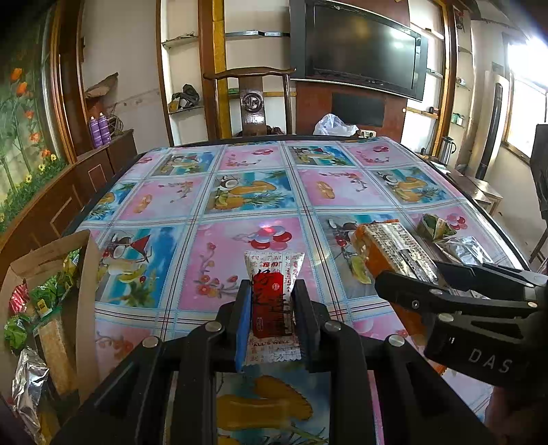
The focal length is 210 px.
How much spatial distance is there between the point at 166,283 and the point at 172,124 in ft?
4.46

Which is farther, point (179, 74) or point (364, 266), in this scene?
point (179, 74)

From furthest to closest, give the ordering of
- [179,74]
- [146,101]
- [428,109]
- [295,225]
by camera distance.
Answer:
[428,109]
[146,101]
[179,74]
[295,225]

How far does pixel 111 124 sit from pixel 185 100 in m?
0.59

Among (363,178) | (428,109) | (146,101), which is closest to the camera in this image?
(363,178)

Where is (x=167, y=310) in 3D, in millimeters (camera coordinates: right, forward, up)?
(-97, 166, -73)

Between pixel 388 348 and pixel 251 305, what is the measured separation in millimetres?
70

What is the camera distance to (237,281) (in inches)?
7.61

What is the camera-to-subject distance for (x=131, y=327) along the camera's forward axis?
5.84 inches

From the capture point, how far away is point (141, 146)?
1.34 metres

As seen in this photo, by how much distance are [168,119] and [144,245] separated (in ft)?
4.11

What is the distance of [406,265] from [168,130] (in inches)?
57.23

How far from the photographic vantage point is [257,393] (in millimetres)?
115

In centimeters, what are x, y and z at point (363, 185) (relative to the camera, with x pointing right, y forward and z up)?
(15.7, 33.5, 7.8)

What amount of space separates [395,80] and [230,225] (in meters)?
1.82

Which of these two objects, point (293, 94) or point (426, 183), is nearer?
point (426, 183)

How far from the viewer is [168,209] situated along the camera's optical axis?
0.953 ft

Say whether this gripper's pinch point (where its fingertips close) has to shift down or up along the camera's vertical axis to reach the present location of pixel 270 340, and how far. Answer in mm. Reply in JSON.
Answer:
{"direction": "down", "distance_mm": 21}

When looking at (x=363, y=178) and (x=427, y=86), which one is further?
(x=427, y=86)

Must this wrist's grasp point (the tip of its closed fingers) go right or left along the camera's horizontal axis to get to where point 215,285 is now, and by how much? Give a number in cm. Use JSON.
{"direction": "left", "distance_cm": 5.4}

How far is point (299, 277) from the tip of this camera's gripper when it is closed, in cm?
7.0

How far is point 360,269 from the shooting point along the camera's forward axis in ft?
0.65

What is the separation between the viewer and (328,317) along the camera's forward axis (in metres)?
0.09

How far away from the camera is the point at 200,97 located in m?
1.17

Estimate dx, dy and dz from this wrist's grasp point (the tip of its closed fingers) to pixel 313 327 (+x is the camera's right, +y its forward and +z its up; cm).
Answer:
(1.6, -5.5, -0.4)

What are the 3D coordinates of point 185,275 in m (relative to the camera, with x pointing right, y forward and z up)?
(-0.089, 0.198, -0.046)

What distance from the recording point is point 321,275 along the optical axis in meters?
0.20
